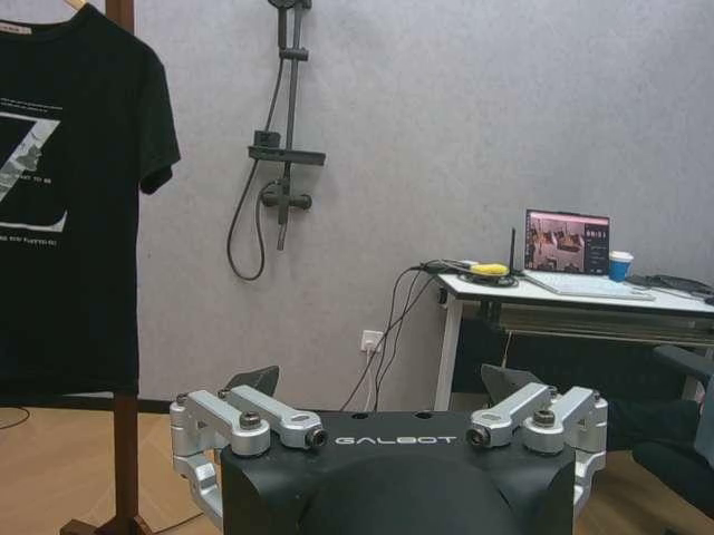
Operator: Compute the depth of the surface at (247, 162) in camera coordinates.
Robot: around 1.69 meters
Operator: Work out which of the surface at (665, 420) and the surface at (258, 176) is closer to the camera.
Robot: the surface at (665, 420)
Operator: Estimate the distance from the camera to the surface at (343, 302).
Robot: around 1.81 meters
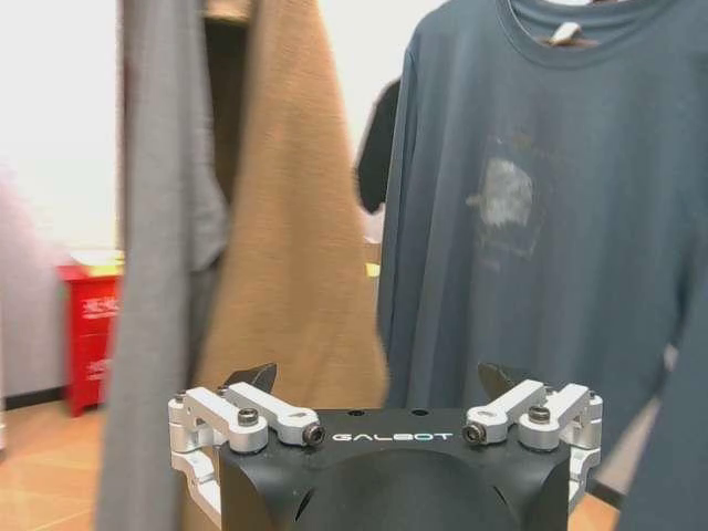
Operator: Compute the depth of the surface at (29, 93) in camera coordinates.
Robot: around 1.49 meters
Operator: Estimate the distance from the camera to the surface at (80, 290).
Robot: around 1.47 meters
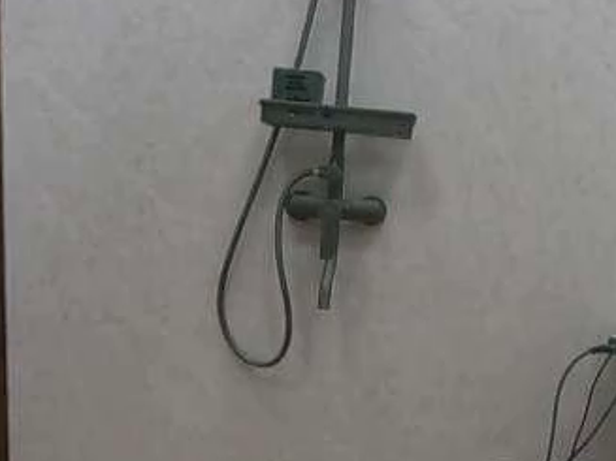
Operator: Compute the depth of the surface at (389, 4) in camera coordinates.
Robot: around 1.45 meters
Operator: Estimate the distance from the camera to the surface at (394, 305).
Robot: around 1.48 meters
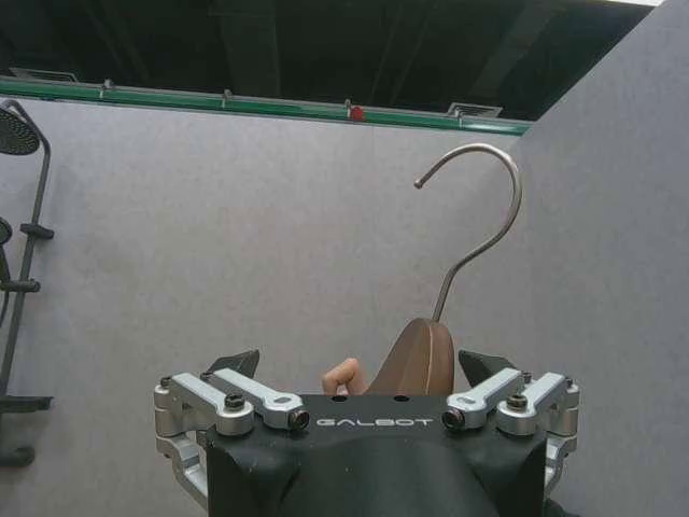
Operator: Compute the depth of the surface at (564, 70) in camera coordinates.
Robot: around 4.29 meters
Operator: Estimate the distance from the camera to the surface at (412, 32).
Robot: around 3.80 meters
